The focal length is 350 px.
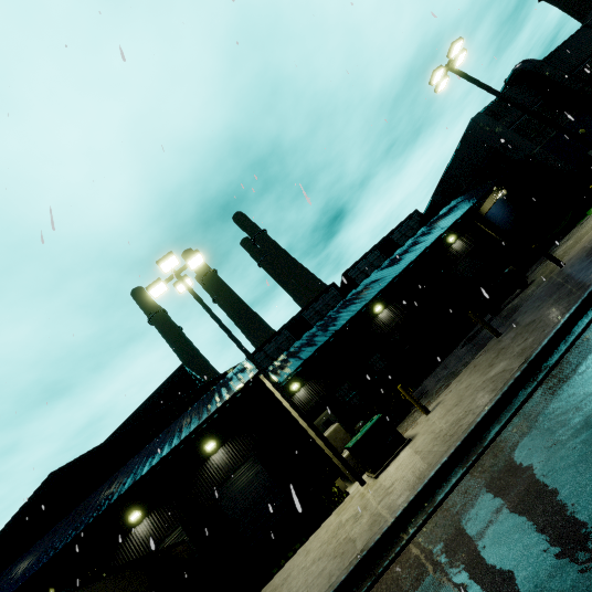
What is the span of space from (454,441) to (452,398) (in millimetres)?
3700

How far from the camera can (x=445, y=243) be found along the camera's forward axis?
31.6 m

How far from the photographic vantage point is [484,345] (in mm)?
14386

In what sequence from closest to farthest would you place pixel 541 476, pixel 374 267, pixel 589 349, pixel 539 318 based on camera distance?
pixel 541 476, pixel 589 349, pixel 539 318, pixel 374 267

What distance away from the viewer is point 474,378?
10.2 metres

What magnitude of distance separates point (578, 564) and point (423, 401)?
12785 mm

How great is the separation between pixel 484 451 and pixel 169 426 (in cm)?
1754

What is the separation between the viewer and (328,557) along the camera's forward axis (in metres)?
7.58

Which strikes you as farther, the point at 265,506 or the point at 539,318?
the point at 265,506

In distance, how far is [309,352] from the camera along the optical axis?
2206cm

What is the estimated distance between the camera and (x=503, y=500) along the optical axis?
15.2ft

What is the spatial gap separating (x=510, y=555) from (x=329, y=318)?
23.1 metres

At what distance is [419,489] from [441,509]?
1.98 feet

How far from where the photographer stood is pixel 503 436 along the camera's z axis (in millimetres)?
6247

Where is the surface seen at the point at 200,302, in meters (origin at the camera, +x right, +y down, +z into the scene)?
(-3.57, 0.25, 12.90)

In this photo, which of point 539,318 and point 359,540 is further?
point 539,318

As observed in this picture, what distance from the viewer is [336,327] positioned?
75.2ft

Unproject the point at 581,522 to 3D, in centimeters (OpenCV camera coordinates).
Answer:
(261, 209, 335)

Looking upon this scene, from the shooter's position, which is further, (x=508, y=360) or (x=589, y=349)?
(x=508, y=360)

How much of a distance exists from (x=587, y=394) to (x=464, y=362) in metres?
10.1

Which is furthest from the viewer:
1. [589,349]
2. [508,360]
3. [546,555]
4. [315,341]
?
[315,341]

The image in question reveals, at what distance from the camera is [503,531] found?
163 inches

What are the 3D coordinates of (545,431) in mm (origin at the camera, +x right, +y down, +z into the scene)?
(3578, 1965, 5252)
